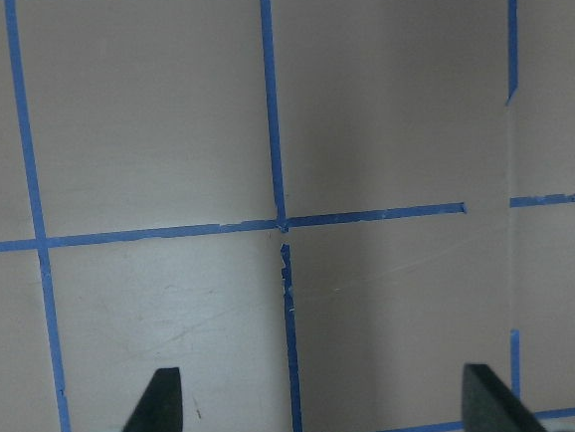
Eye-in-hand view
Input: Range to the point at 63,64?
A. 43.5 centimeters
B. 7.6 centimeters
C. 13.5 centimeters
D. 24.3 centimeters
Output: A
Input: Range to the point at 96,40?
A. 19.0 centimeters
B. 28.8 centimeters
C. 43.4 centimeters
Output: C
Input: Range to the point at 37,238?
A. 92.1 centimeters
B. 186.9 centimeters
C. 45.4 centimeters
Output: C
